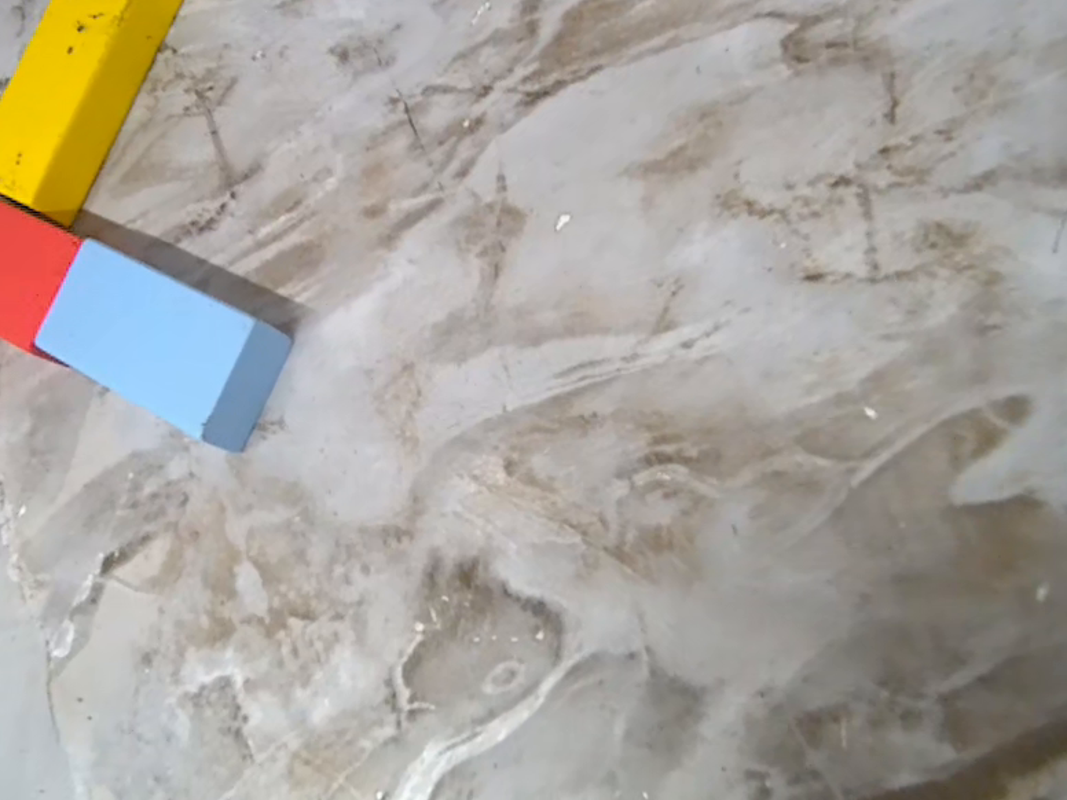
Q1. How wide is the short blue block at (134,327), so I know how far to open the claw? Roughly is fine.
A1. 3 centimetres.

